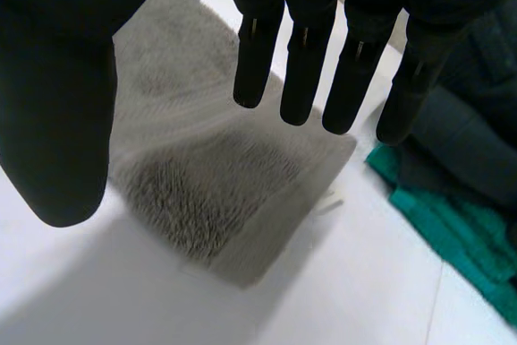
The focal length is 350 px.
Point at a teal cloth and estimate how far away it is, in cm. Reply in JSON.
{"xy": [464, 231], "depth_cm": 26.4}
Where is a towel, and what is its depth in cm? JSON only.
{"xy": [222, 178], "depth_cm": 19.8}
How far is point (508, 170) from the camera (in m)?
0.221
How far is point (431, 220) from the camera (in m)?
0.268
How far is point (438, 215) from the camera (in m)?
0.268
